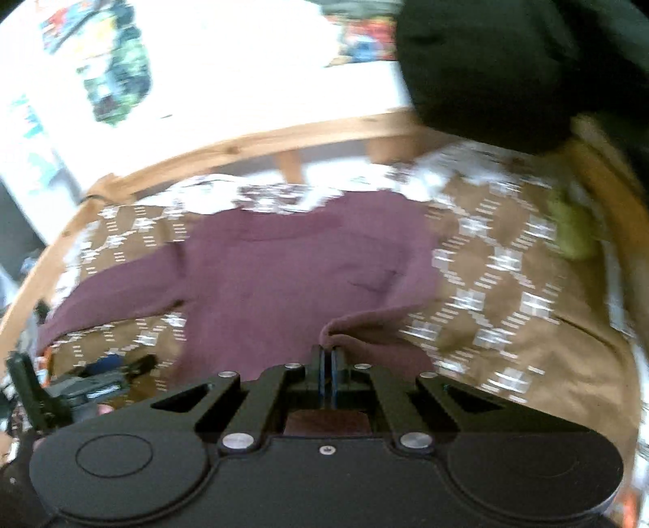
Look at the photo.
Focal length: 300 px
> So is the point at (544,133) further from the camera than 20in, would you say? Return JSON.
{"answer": false}
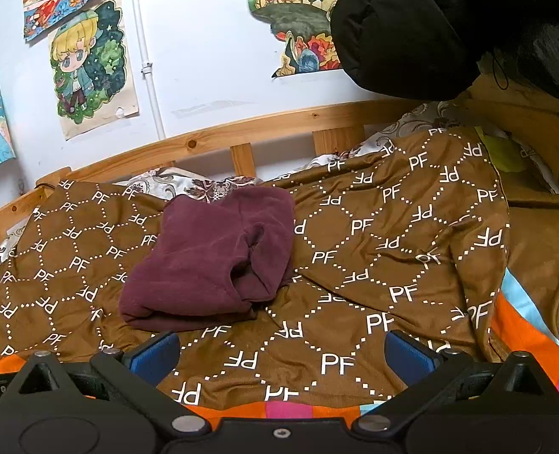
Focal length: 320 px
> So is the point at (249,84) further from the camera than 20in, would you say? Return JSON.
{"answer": true}
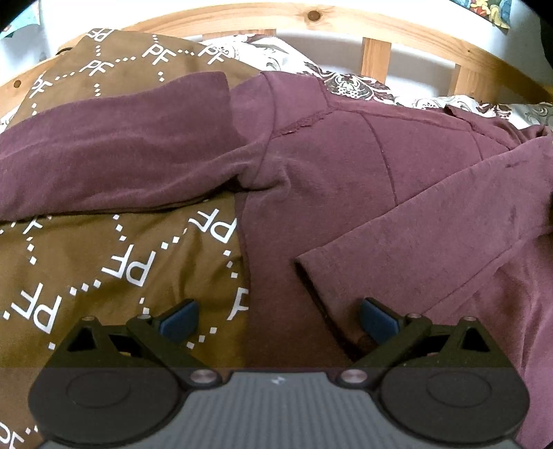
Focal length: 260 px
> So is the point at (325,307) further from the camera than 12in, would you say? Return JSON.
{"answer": false}
